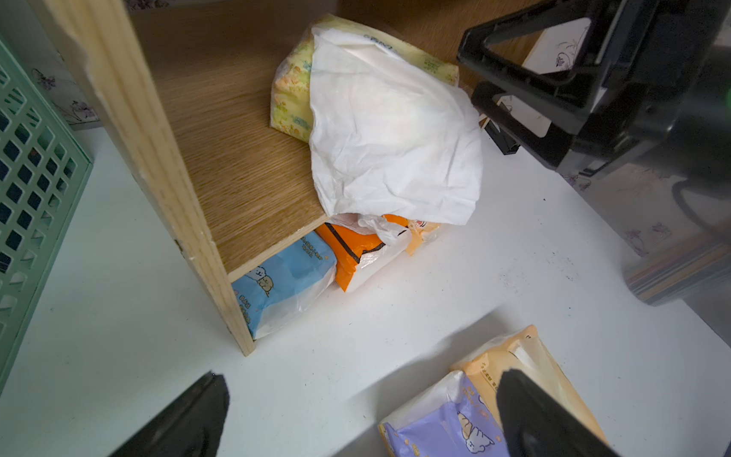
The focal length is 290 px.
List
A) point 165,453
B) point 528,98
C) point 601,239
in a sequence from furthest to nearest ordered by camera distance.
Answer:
point 601,239
point 528,98
point 165,453

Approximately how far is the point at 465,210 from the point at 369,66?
11.4 cm

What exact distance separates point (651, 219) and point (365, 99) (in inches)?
25.59

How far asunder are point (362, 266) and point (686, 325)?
1.752 feet

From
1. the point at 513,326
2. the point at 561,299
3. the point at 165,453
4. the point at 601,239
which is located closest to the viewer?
the point at 165,453

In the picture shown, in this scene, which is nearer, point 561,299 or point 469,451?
point 469,451

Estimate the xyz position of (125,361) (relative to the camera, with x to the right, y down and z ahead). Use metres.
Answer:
(-0.225, 0.116, 0.270)

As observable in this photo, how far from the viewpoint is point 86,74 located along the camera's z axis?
0.06 m

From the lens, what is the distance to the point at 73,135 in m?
0.32

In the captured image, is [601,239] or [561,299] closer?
[561,299]

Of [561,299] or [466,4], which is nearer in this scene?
[466,4]

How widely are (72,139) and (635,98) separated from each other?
1.633 ft

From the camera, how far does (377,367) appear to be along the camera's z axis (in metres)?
0.32

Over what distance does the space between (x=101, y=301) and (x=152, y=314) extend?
0.168ft

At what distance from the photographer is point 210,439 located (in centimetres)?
8.7

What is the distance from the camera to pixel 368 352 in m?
0.32

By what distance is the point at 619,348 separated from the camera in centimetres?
40.0

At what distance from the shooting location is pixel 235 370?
0.29m

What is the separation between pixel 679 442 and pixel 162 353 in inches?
23.31

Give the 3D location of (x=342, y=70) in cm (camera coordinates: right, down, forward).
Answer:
(-1.5, -9.6, 18.4)

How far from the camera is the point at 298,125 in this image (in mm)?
207

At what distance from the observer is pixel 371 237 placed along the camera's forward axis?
11.21 inches

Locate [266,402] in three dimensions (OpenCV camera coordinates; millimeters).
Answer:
(-95, 156, 279)
